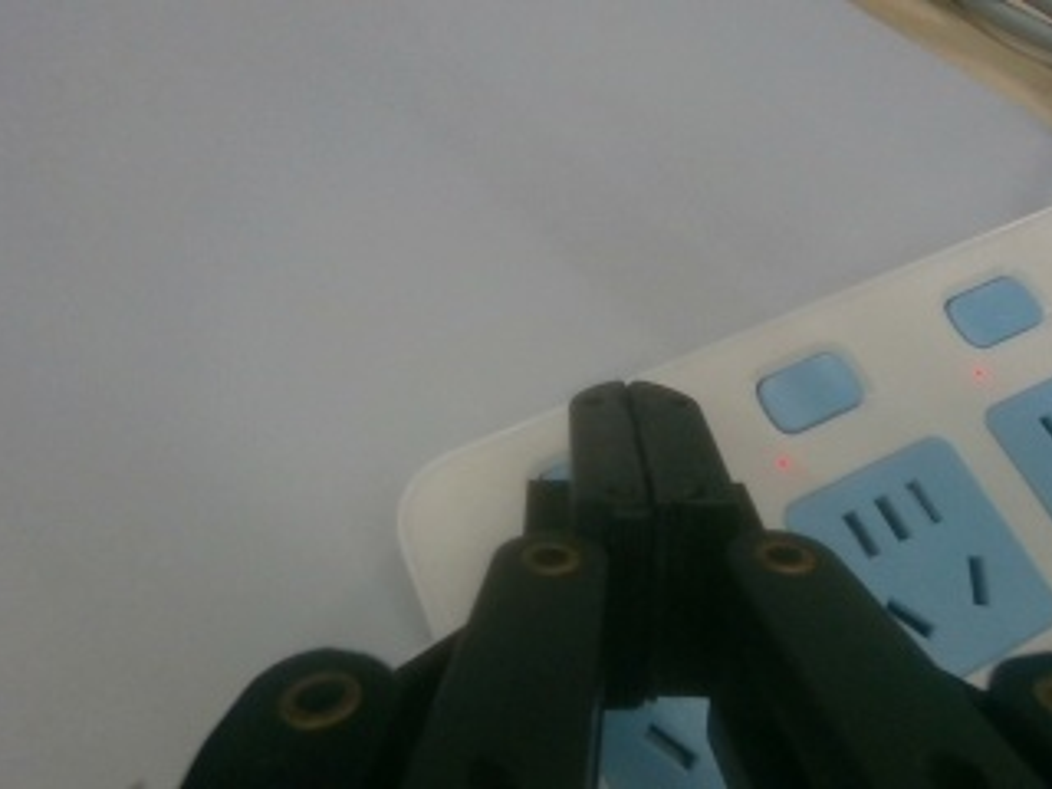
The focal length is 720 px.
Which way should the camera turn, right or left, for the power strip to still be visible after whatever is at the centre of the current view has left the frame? Right
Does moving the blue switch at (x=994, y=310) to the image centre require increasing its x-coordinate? No
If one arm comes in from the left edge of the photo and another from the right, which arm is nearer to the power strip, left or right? Right
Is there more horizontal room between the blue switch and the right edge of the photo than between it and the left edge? No
